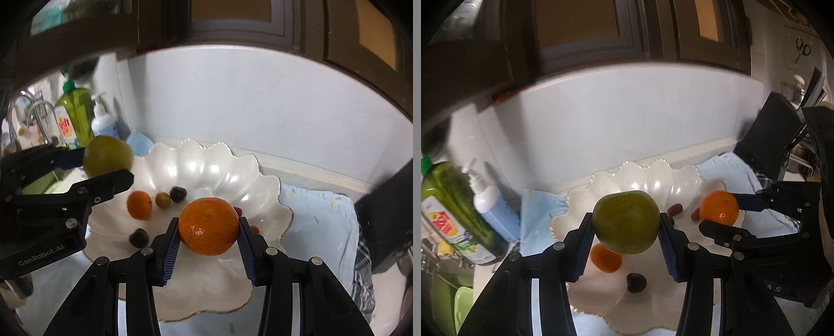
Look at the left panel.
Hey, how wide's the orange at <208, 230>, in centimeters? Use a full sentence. From the image, the width of the orange at <208, 230> is estimated at 4 centimeters.
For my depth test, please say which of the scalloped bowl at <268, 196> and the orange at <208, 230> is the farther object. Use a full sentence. Of the scalloped bowl at <268, 196> and the orange at <208, 230>, the one farther from the camera is the scalloped bowl.
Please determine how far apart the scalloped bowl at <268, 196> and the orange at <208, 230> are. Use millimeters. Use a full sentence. From the scalloped bowl at <268, 196> to the orange at <208, 230> it is 148 millimeters.
